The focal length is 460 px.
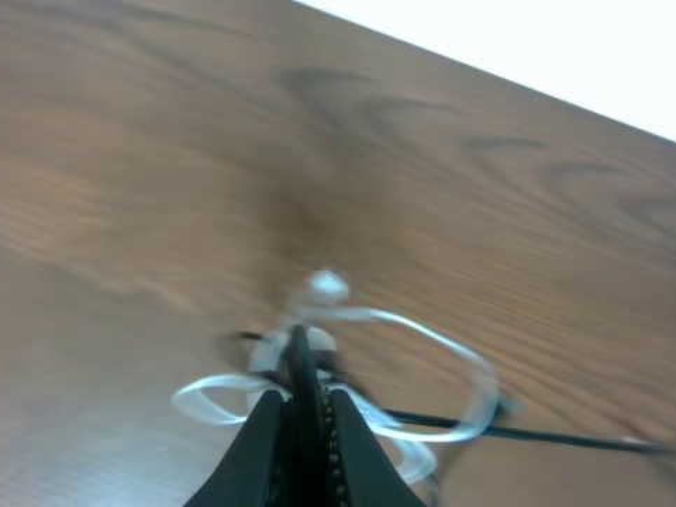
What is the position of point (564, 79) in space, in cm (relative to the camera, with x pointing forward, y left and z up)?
(51.5, -24.6, 19.0)

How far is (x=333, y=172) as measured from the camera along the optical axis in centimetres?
44.7

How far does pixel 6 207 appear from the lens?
0.366m

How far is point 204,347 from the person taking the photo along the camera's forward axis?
377 millimetres

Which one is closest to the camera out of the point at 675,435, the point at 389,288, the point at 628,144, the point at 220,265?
the point at 220,265

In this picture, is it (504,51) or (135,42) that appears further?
(504,51)

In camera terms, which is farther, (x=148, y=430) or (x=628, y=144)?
(x=628, y=144)

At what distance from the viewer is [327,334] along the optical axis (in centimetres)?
40.4

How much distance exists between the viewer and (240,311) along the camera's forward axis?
391mm

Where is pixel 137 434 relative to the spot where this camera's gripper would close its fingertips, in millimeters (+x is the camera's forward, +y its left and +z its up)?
(252, 150, -108)

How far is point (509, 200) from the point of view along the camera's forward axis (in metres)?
0.487

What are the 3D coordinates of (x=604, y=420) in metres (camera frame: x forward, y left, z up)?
(0.446, -0.251, -0.157)

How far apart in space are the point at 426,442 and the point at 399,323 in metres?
0.105

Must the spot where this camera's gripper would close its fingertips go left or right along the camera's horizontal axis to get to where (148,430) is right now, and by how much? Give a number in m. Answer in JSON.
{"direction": "left", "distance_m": 0.142}

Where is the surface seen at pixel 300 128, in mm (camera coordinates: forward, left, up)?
(452, 38, 123)

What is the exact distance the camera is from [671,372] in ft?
1.566

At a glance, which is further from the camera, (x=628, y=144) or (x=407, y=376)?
(x=628, y=144)

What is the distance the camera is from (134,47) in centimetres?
43.4

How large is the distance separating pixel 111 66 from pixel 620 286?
1.821 ft

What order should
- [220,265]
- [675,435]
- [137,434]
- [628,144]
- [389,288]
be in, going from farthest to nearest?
[628,144] → [675,435] → [389,288] → [220,265] → [137,434]

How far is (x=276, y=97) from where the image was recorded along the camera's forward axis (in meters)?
0.455

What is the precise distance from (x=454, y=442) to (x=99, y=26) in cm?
51.4

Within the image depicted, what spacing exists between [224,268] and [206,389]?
4.06 inches

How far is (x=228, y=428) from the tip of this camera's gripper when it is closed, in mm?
301

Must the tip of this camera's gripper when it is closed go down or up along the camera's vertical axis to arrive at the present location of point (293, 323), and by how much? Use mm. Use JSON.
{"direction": "down", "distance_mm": 27}

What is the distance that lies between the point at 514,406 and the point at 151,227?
1.198 ft

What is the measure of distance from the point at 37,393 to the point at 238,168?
0.824 feet
